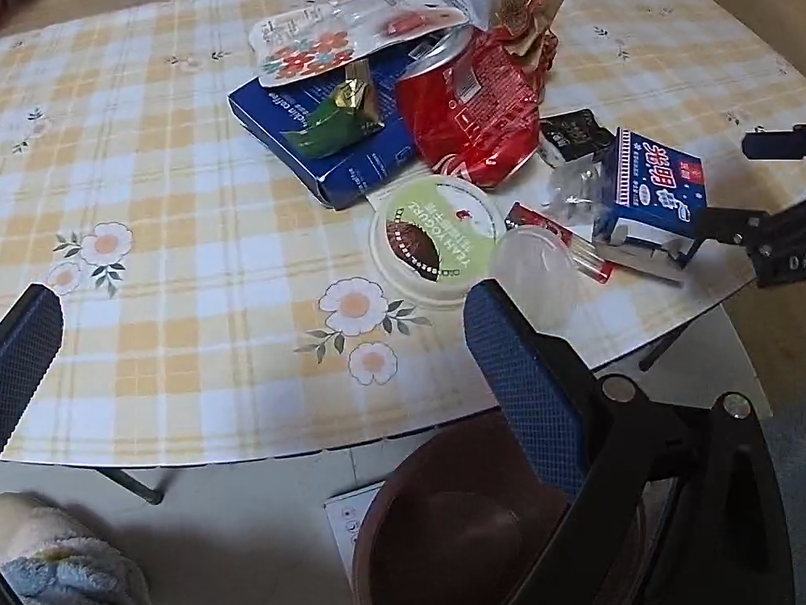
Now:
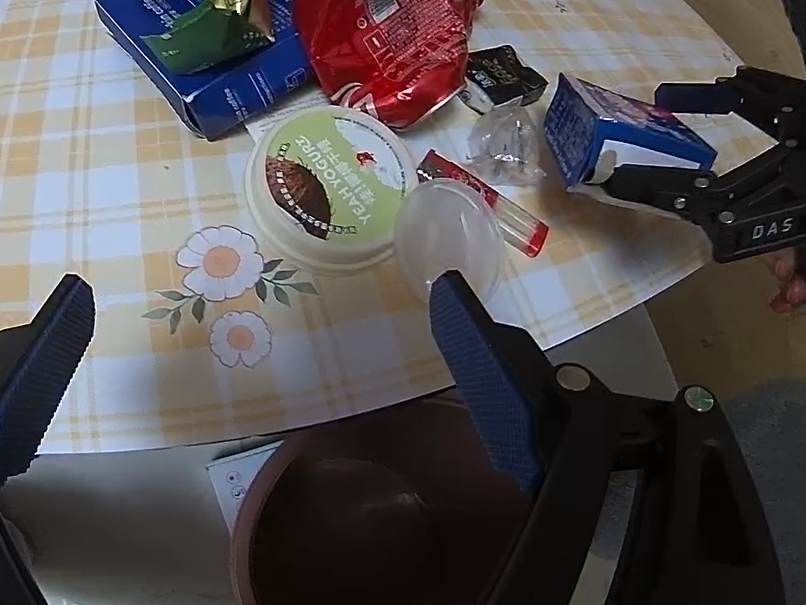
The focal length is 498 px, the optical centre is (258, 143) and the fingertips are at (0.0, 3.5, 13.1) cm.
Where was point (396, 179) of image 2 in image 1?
[488, 229]
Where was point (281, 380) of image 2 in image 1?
[405, 391]
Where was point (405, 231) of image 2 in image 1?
[497, 271]
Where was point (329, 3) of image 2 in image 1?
[425, 91]
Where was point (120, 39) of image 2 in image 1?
[257, 132]
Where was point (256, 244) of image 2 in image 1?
[381, 290]
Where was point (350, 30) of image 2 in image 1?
[443, 111]
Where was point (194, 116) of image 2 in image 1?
[326, 192]
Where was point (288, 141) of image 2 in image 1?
[402, 207]
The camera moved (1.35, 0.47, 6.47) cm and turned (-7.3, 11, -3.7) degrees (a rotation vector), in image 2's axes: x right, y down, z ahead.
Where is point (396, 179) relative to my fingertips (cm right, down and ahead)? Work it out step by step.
Match in image 1: (488, 229)
Lens distortion: too large to triangulate
Depth ≈ 23.4 cm
Right of the camera ≈ 6.7 cm
Down from the camera ≈ 1.8 cm
Offset = (right, down, depth) - fingertips = (6.7, 1.8, 23.4) - (0.0, 3.5, 13.1) = (6.7, -1.7, 10.3) cm
Would closing now pinch that exact spot? no
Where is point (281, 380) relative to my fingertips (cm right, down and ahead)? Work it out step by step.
Match in image 1: (405, 391)
Lens distortion: too large to triangulate
Depth ≈ 19.0 cm
Right of the camera ≈ 1.0 cm
Down from the camera ≈ 9.9 cm
Offset = (right, down, depth) - fingertips = (1.0, 9.9, 19.0) - (0.0, 3.5, 13.1) = (1.0, 6.4, 5.9) cm
Would closing now pinch that exact spot? no
